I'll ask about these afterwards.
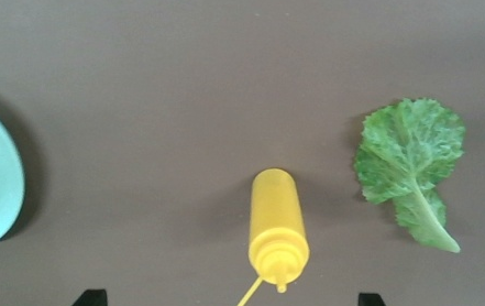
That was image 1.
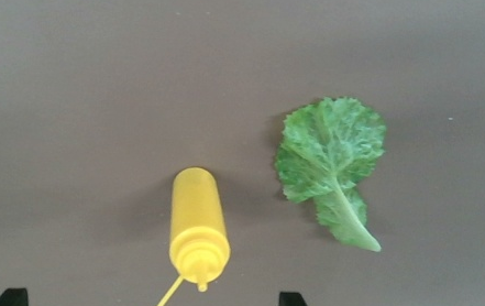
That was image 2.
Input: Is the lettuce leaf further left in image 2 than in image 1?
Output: yes
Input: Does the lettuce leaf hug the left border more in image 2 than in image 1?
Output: yes
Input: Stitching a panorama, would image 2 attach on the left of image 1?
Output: no
